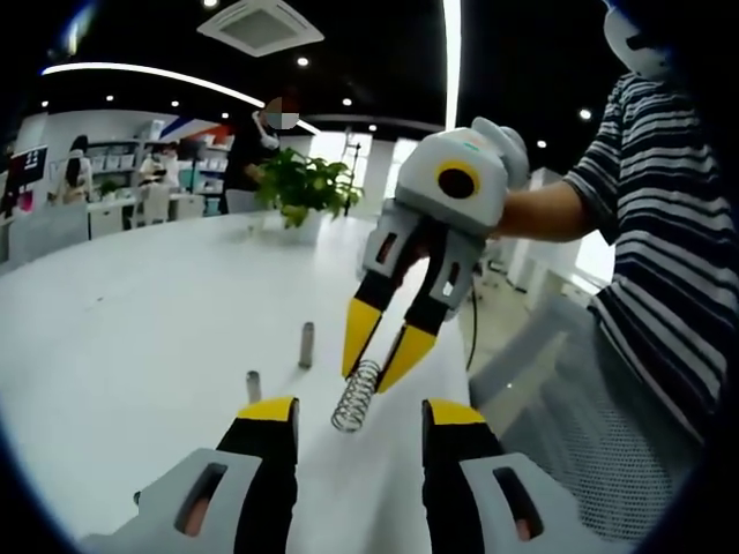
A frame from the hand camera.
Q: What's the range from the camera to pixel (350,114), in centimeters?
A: 392.0 cm.
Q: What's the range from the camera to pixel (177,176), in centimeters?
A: 264.1 cm.
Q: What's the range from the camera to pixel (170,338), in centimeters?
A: 23.9 cm.
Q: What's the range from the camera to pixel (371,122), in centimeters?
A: 410.5 cm.
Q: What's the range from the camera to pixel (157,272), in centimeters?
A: 39.2 cm.
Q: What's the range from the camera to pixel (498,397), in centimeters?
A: 25.6 cm.
